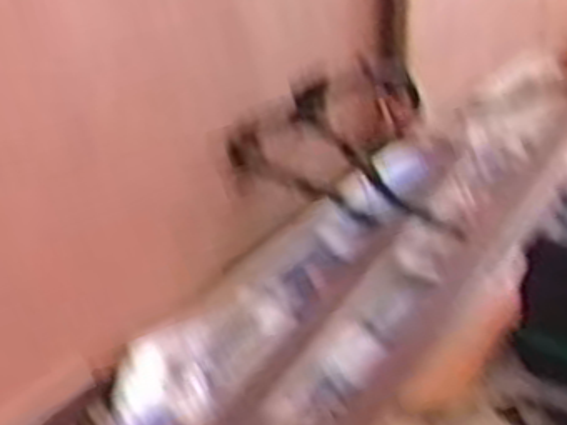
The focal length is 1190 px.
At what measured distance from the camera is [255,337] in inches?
41.02

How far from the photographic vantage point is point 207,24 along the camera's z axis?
103.3 cm

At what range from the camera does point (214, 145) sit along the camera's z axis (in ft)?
3.615

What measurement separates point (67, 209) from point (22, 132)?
8.4cm

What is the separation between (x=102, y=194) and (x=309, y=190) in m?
0.296

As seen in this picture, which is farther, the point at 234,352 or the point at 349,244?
the point at 349,244

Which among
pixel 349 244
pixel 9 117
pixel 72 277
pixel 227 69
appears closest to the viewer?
pixel 9 117

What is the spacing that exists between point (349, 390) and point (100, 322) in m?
0.216

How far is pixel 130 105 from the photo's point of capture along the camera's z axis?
966 mm

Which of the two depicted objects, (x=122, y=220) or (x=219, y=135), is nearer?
(x=122, y=220)

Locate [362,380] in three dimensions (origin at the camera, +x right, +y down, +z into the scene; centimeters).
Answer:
(6.7, 14.3, 101.2)

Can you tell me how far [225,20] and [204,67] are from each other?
46 mm

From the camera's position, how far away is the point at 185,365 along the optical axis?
1.015 metres

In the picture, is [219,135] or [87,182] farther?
[219,135]

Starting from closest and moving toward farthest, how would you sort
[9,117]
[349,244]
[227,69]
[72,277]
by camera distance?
[9,117]
[72,277]
[227,69]
[349,244]

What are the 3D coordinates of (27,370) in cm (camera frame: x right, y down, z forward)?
(-19.0, 11.7, 89.8)

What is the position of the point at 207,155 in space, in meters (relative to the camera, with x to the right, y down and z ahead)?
(-0.069, -0.052, 1.098)

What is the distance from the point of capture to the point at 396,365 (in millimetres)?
1015

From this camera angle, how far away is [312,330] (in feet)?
3.373

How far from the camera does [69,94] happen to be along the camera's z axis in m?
0.901

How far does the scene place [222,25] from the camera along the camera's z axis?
1048 millimetres

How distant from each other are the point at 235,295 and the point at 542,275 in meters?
0.295

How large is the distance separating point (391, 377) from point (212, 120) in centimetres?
28.2
